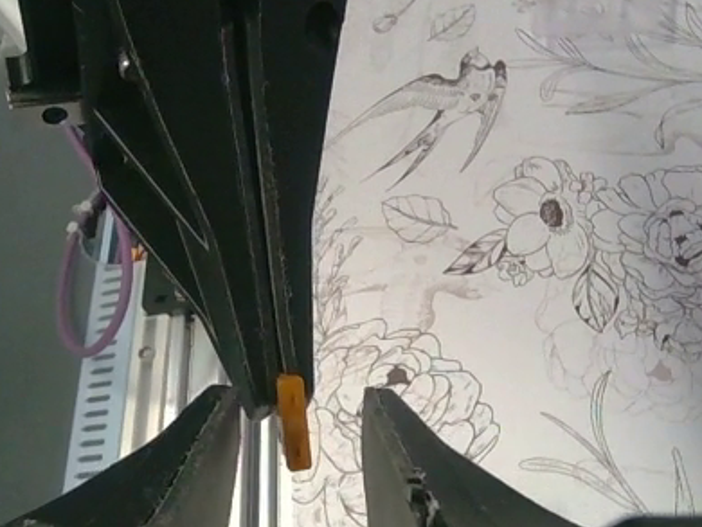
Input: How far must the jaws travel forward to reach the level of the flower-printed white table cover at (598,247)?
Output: Around 24.4 cm.
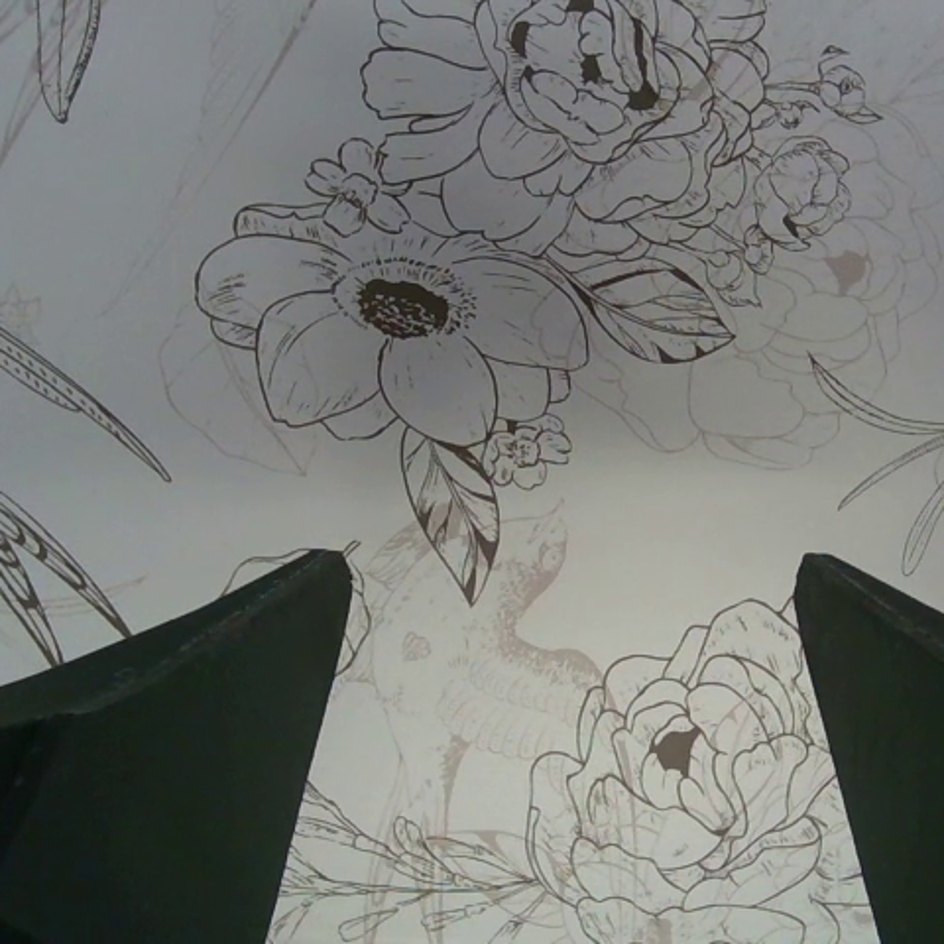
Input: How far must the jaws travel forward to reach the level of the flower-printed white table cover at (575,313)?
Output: Around 8.8 cm.
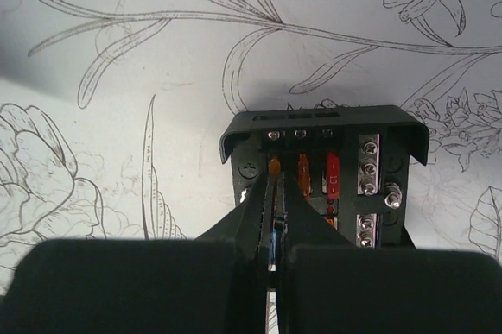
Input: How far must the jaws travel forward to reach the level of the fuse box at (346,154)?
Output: Around 1.0 cm.
